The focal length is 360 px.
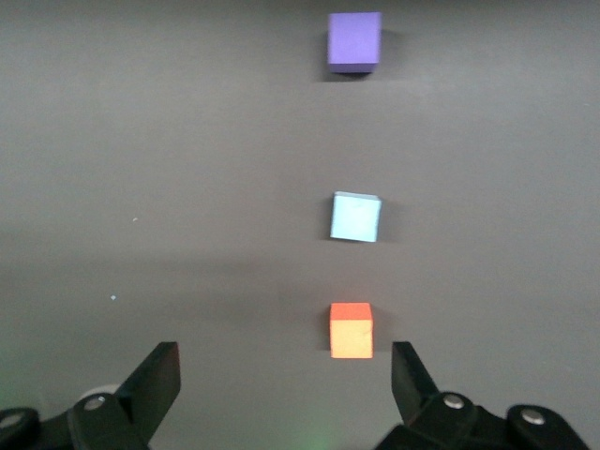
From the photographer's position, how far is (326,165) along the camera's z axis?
544 millimetres

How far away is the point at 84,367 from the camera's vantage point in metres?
0.664

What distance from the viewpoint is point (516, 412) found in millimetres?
96

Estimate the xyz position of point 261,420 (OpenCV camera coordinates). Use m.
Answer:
(-0.075, 0.350, 0.650)

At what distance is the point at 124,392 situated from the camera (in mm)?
116

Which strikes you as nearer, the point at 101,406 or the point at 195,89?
the point at 101,406

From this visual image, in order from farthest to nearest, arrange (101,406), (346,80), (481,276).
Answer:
(481,276) > (346,80) > (101,406)

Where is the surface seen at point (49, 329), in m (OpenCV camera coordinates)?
(-0.461, 0.188, 0.654)

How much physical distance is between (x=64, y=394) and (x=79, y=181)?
0.411m

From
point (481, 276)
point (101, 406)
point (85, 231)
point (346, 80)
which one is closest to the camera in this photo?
point (101, 406)

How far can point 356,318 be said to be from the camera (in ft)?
1.765

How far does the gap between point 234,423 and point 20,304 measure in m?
0.444

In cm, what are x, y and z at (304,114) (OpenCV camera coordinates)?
(0.2, -16.4, 53.2)

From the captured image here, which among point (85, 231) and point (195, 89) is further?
point (85, 231)

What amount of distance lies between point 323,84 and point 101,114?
34.7 cm

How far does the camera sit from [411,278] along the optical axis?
1.862 ft

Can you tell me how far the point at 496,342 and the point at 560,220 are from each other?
0.693 feet

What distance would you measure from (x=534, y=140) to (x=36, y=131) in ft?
2.492

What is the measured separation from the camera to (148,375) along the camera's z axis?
4.90 inches

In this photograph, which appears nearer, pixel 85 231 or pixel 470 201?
pixel 470 201

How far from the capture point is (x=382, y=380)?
0.609m

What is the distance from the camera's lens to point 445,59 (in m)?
0.497

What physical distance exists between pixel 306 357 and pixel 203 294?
20.3 centimetres
